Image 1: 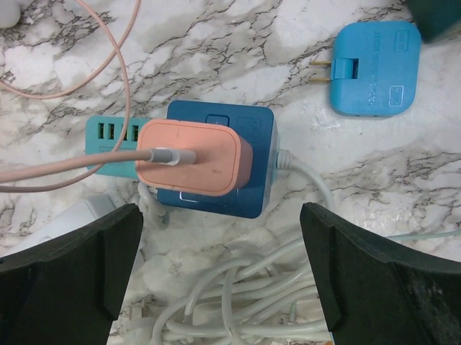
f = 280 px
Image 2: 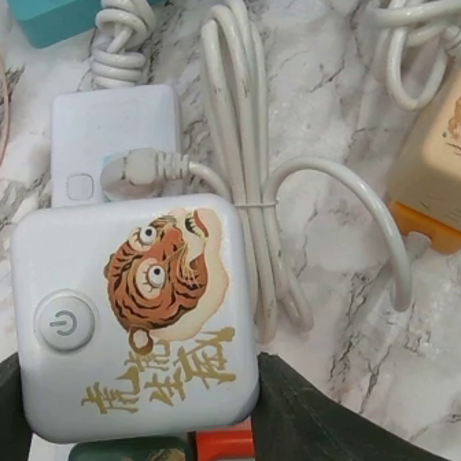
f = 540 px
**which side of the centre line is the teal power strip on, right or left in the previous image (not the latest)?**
Left.

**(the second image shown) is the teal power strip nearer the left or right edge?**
Left.

